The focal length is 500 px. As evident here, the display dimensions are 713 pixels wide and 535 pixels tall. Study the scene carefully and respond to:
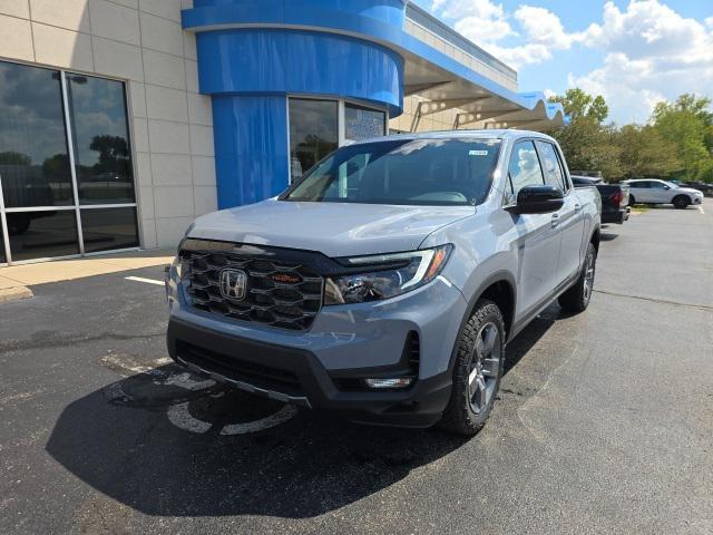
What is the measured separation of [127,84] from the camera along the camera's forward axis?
9578 mm

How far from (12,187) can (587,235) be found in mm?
8660

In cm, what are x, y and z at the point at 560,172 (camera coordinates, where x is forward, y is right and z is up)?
(496, 201, 94)

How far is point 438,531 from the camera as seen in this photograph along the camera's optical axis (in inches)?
89.7

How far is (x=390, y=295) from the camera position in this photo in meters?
2.42

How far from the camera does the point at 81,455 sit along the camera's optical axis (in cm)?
288

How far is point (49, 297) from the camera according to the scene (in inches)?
252

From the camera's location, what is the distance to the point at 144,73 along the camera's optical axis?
973 centimetres

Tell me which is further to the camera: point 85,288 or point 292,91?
point 292,91

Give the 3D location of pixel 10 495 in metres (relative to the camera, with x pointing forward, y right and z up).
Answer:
(2.52, -1.73, -1.14)

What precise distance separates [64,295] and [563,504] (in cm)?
627

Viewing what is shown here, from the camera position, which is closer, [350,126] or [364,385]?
[364,385]

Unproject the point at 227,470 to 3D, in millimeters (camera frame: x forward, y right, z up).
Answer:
(2717, -694, -1097)

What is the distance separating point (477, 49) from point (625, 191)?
13.0m

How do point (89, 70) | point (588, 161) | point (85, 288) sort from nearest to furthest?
point (85, 288) → point (89, 70) → point (588, 161)

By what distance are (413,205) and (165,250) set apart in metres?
8.16

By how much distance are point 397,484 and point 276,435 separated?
33.4 inches

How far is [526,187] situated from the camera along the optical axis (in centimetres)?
333

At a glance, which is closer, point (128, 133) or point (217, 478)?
point (217, 478)

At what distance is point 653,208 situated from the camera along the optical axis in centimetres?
2872

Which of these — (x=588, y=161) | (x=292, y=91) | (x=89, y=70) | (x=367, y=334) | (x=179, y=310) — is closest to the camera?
(x=367, y=334)

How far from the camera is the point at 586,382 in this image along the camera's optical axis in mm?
3898

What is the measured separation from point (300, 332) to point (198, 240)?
915mm
